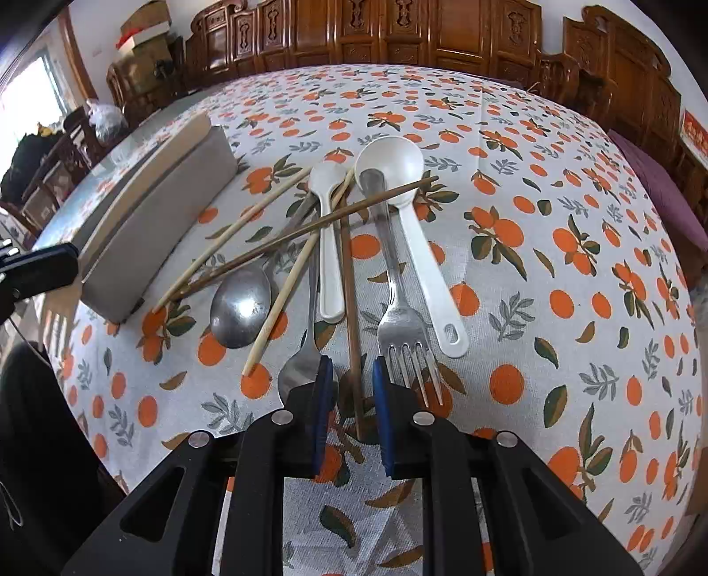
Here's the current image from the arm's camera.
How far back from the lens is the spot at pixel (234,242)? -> Estimated at 192 mm.
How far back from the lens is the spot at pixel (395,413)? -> Estimated at 84 mm.
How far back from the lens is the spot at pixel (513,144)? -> Estimated at 238 mm.
